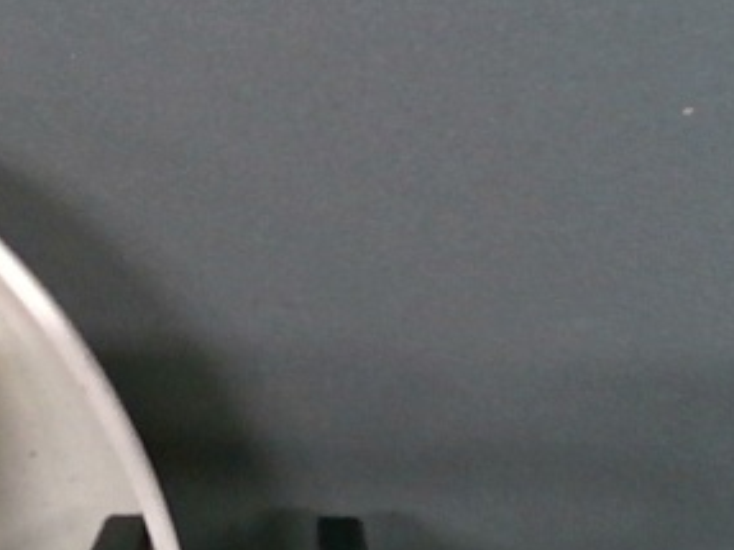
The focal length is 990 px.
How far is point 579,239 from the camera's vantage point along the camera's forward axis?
0.505ft

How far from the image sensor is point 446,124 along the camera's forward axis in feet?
0.50

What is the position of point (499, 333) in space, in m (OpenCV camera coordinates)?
(0.020, 0.009, 0.158)

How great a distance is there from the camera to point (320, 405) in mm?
162

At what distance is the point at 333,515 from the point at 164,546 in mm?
32

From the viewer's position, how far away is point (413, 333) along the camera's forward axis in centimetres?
15.9

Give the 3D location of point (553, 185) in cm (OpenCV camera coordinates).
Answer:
(2.8, -1.4, 15.3)

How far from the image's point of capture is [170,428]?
0.17 meters

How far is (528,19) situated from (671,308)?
49 mm

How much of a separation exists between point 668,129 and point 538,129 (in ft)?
0.06

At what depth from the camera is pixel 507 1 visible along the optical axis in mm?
148

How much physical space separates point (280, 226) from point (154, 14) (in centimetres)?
3.9

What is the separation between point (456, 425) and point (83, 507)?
63 mm

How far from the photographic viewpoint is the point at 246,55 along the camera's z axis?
0.15 metres

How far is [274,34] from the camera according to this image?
0.496ft

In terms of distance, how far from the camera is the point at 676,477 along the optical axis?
16.0 cm

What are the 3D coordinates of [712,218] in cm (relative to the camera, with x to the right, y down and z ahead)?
(5.1, -0.9, 15.2)

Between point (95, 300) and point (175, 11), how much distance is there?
0.05 m
